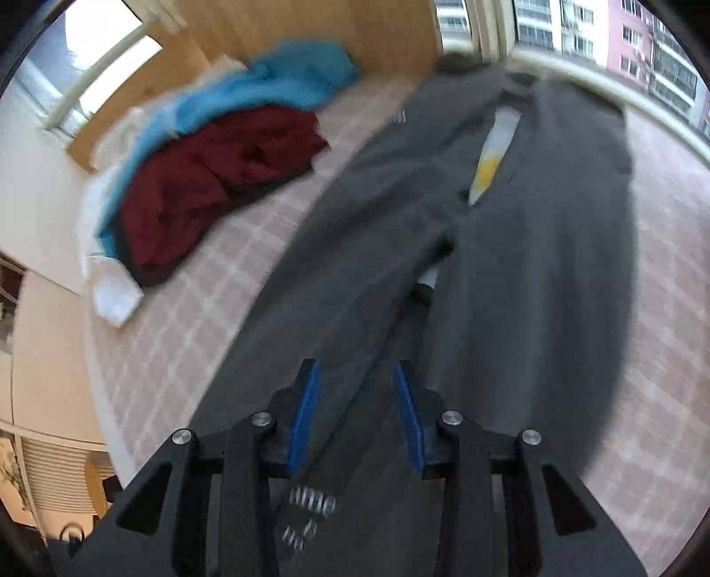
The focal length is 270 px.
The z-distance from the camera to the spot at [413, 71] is 26.0 centimetres.
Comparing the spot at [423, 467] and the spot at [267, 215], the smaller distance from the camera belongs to the spot at [423, 467].
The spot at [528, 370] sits 11.9 centimetres from the camera.
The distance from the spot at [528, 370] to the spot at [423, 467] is 9.2 centimetres.
